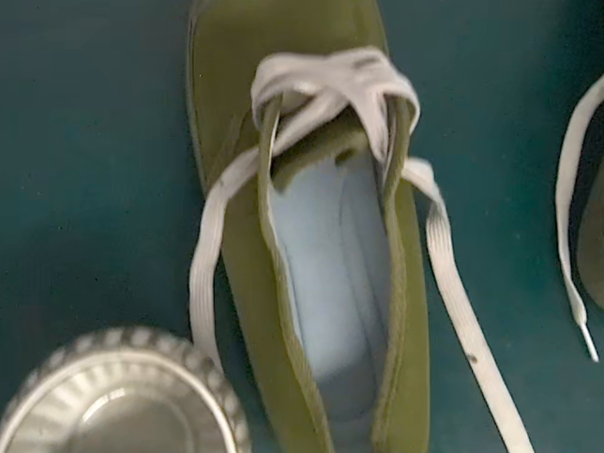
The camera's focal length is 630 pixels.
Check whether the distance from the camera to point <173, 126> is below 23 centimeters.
No.
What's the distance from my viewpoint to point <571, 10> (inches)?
15 inches.
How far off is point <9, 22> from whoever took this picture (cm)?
31 centimeters.
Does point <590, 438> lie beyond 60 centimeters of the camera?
No.
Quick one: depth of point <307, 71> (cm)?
25 centimeters.
